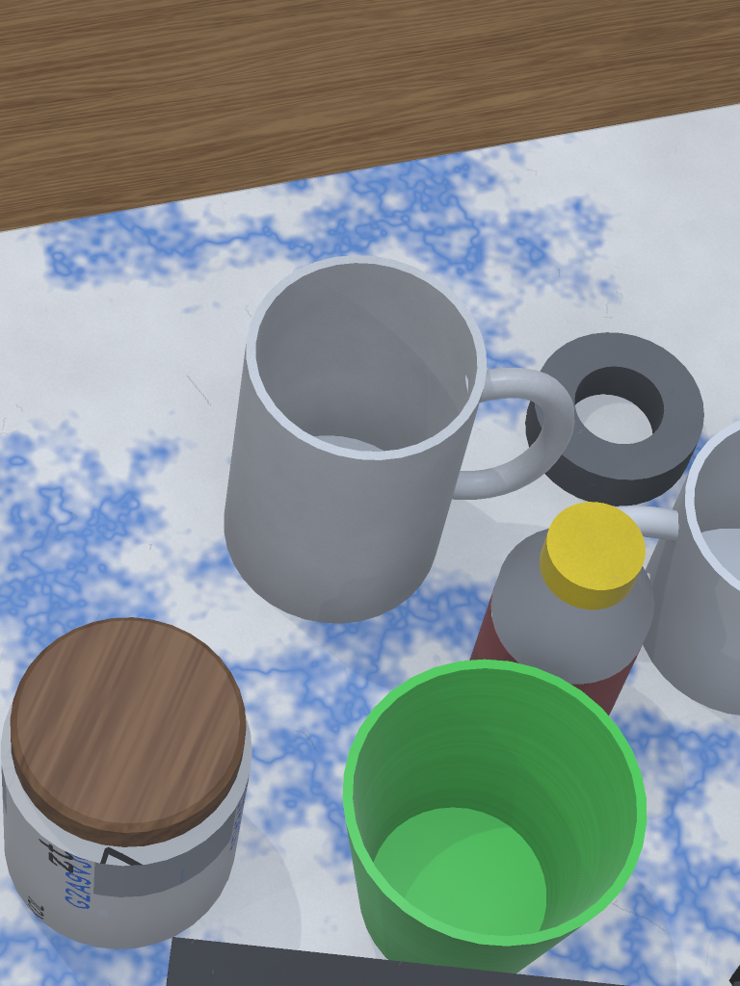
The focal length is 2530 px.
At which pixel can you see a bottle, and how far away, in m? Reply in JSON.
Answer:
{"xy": [573, 602], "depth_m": 0.757}

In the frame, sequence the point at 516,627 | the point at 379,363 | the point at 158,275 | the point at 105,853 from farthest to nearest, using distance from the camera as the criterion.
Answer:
1. the point at 158,275
2. the point at 379,363
3. the point at 516,627
4. the point at 105,853

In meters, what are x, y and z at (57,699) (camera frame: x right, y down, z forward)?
(-0.090, 0.059, 0.724)

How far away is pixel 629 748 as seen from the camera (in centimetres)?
75.5

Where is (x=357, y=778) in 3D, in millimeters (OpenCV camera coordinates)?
(-4, 85, 750)

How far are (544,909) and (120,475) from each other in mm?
210

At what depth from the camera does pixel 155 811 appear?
27.98 inches

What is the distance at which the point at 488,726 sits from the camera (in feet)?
2.581

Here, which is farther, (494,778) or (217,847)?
(494,778)

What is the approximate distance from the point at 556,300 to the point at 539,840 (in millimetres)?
218

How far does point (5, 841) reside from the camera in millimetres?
781

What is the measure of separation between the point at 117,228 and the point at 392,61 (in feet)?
3.546

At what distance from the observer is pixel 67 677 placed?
0.728 m

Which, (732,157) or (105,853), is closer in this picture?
(105,853)

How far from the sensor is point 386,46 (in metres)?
1.979

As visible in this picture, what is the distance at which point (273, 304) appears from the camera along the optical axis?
0.786m

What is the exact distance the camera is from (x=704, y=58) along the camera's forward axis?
2.010 metres

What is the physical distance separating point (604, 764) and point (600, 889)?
0.039m
